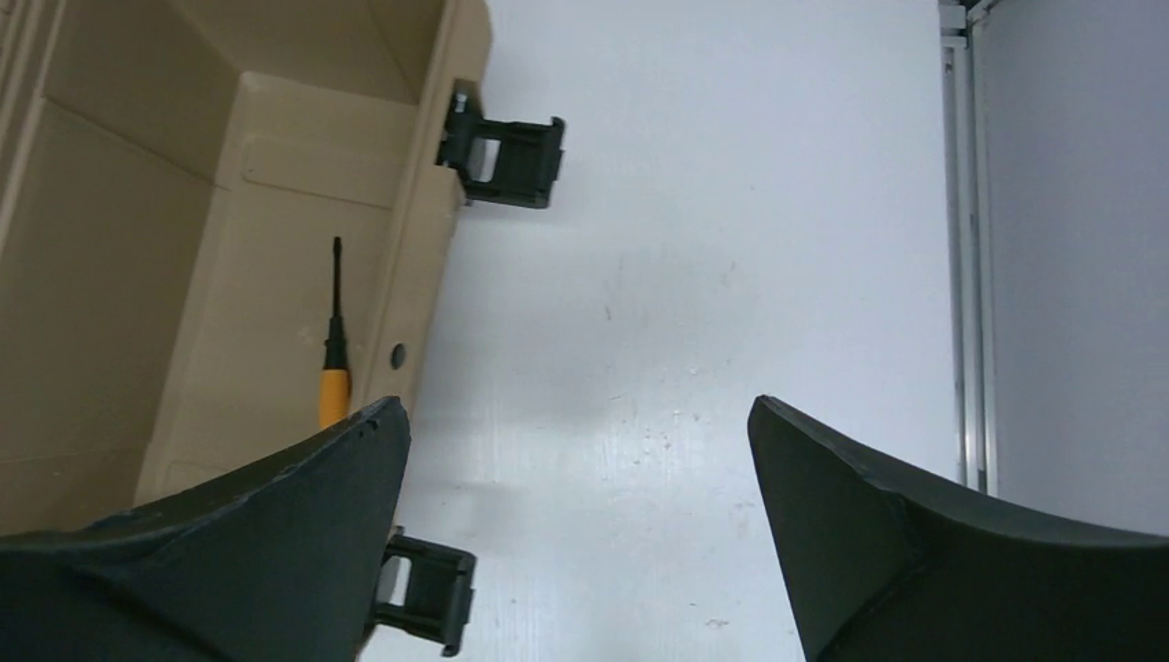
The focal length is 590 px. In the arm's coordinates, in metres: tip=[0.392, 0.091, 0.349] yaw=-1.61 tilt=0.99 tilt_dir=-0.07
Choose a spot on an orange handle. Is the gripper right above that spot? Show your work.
Orange handle: pixel (334, 378)
Going straight down, the gripper lands at: (570, 398)
Offset right in the image ≈ -0.180 m
Offset up in the image ≈ 0.015 m
Image right, in the arm's axes = (cos(yaw), sin(yaw)) = (cos(-1.61), sin(-1.61)) = (-0.039, -0.999)
Image up, in the arm's axes = (-sin(yaw), cos(yaw)) = (0.999, -0.039)
Move = offset right · image right + offset up · image up = -0.180 · (-0.039, -0.999) + 0.015 · (0.999, -0.039) = (0.022, 0.179) m
Target = tip + move = (0.392, 0.091) + (0.022, 0.179) = (0.414, 0.270) m
Distance to move = √(0.022² + 0.179²) = 0.180 m
Lined up (within 0.02 m)? 0.180 ≥ 0.02, so no
